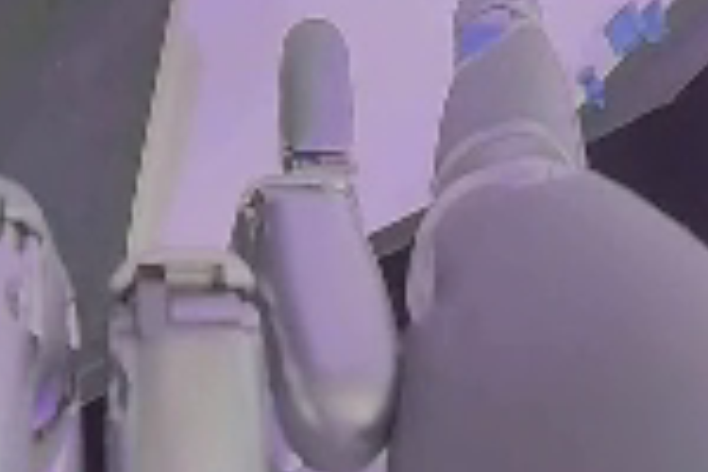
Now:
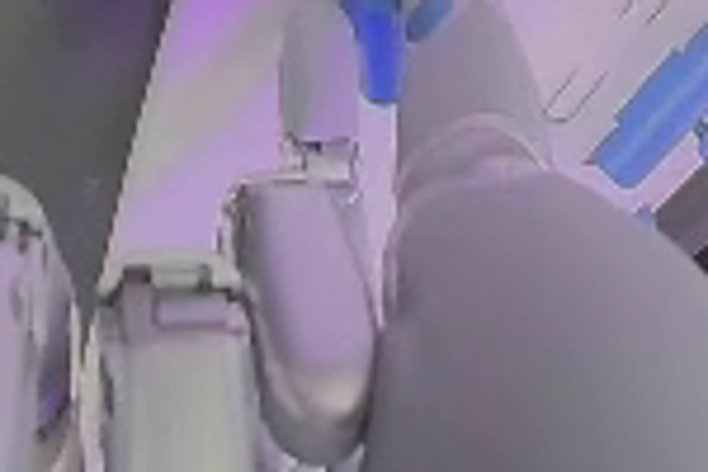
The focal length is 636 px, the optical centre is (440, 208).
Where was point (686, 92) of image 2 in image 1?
out of view
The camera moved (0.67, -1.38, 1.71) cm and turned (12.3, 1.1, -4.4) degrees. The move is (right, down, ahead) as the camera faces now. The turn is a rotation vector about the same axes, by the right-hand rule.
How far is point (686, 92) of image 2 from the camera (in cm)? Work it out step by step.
Match in image 1: out of view, so can't triangulate
Depth ≈ 19.4 cm
